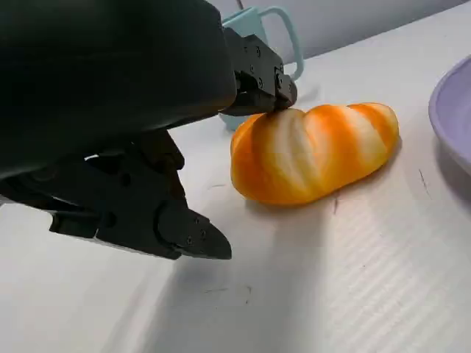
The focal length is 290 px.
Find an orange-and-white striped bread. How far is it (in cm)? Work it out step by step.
Location: (295, 156)
Endpoints: (232, 163), (394, 145)
Size in the image = √((394 − 232)² + (163 − 145)²) = 163 px
Real size ≈ 9.3 cm
Depth = focal length × real size ÷ size in the image = 290 × 9.3 ÷ 163 = 16.5 cm
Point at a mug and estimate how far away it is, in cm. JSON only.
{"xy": [246, 21], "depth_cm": 24.3}
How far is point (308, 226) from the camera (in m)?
0.157
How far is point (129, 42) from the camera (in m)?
0.061
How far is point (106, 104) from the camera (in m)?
0.060
